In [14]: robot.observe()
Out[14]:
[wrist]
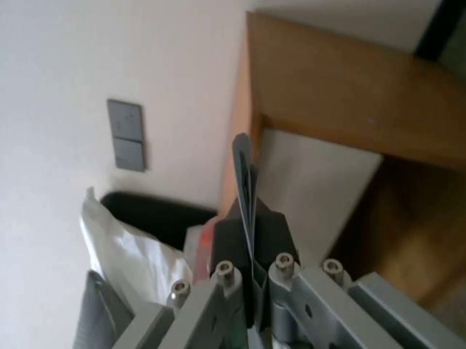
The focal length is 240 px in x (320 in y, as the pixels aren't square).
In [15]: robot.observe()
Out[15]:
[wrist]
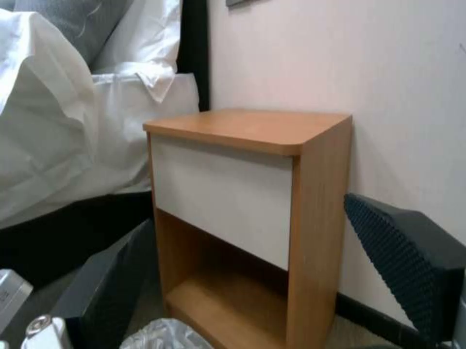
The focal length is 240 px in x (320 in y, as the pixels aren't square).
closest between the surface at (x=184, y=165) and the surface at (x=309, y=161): the surface at (x=309, y=161)
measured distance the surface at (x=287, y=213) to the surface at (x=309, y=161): 6.9 cm
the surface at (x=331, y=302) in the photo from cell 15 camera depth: 63.4 cm
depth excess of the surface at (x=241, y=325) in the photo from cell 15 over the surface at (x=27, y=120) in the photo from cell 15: 19.1 cm
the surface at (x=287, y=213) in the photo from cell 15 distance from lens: 36.8 cm
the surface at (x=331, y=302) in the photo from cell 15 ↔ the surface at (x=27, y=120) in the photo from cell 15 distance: 73.4 cm
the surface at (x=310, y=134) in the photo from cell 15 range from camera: 38.7 cm
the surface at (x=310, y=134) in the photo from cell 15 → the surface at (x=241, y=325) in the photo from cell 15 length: 39.2 cm
